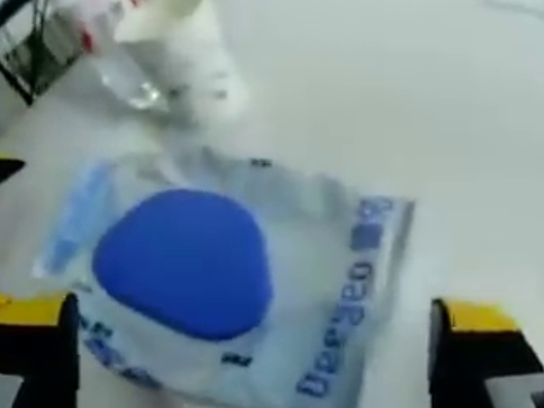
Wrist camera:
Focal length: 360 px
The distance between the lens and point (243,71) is 10.5 inches.
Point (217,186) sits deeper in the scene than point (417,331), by 2.4 inches.
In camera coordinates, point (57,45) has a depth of 70.5 inches.
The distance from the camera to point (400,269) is 5.3 inches.
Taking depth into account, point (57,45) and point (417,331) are 92.9 inches apart.
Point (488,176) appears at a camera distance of 6.1 inches.
